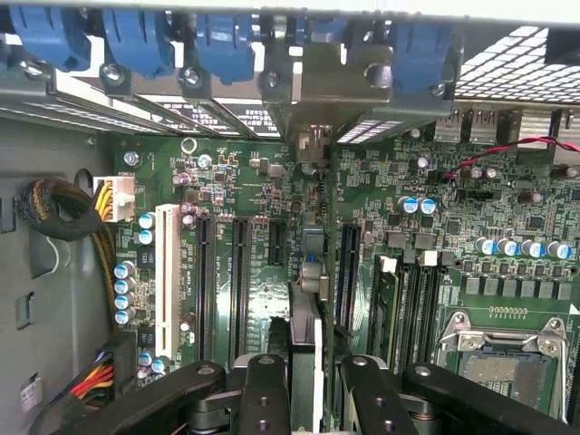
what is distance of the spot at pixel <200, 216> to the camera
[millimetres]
204 millimetres
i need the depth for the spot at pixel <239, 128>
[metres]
0.159 metres
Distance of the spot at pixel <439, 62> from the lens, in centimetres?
7.6 centimetres
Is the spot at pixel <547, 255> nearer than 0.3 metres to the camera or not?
yep
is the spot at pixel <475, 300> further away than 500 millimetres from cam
nope
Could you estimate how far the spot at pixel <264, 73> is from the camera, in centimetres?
8.8 centimetres
